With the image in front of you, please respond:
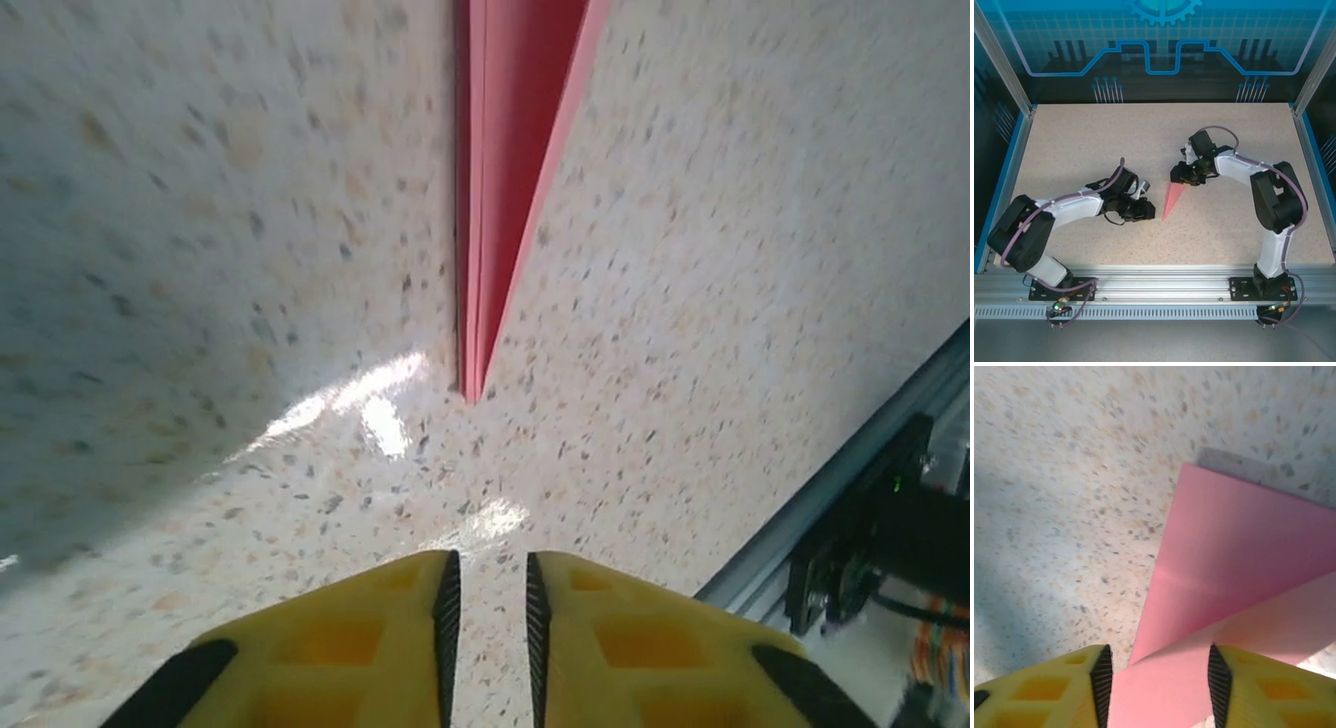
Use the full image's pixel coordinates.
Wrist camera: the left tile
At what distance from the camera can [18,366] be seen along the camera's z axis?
0.08m

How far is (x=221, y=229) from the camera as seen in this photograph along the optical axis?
3.78 inches

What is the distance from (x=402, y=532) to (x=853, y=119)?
0.24 m

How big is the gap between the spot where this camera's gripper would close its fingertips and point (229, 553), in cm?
5.3

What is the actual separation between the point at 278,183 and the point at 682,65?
11.9cm

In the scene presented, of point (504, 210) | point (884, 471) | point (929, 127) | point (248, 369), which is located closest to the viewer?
point (248, 369)

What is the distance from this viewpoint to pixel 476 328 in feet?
0.44

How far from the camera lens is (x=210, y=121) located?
0.09m

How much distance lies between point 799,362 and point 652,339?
12.1 centimetres

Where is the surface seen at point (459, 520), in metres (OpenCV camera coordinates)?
(-0.007, 0.040, 0.150)

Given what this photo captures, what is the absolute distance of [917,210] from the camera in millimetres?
319

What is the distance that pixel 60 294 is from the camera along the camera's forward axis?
0.08 metres

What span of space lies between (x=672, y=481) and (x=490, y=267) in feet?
0.42

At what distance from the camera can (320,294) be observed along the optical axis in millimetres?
110

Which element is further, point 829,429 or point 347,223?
point 829,429

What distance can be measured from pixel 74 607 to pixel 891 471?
0.46 metres

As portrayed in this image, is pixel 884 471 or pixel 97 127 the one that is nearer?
pixel 97 127

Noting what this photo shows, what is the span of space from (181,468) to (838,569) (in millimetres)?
376

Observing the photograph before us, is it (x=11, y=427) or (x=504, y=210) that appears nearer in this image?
(x=11, y=427)

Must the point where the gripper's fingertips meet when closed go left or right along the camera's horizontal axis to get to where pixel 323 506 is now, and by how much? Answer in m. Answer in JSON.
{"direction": "left", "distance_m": 0.035}

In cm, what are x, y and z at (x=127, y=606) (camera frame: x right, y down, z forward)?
(-6.3, 4.2, 10.2)

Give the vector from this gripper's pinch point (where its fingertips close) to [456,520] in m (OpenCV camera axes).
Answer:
(-0.008, 0.006, 0.057)

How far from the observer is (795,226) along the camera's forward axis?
0.23 m

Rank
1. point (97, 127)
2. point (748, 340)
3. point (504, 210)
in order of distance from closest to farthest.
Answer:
point (97, 127) → point (504, 210) → point (748, 340)

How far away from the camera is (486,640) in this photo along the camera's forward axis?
0.559ft

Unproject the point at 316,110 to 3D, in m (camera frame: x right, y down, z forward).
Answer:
(-0.029, -0.043, 0.101)

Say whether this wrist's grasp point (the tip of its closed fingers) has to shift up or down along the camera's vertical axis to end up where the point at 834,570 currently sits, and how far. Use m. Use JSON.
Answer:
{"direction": "down", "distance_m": 0.091}
